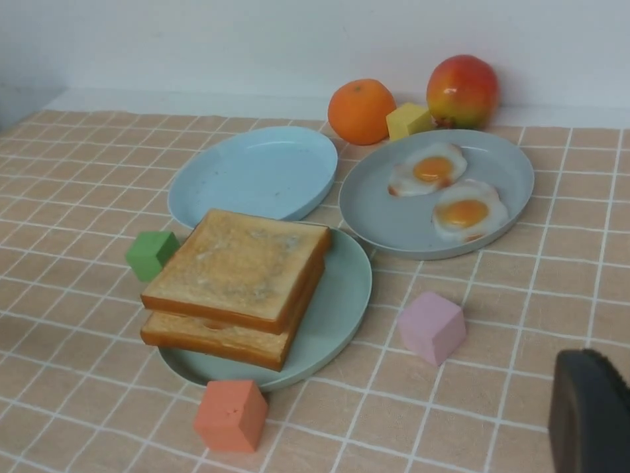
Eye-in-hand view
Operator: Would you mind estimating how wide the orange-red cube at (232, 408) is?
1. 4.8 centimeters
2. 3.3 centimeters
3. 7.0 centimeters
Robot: 1. 4.8 centimeters
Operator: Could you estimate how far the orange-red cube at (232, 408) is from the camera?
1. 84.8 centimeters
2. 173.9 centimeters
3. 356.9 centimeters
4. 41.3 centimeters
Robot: 4. 41.3 centimeters
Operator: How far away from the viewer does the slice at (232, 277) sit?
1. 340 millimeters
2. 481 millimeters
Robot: 2. 481 millimeters
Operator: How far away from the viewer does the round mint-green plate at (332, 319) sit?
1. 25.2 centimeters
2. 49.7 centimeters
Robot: 2. 49.7 centimeters
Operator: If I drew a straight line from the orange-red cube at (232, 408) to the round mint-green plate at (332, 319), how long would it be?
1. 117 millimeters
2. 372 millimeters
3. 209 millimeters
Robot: 1. 117 millimeters
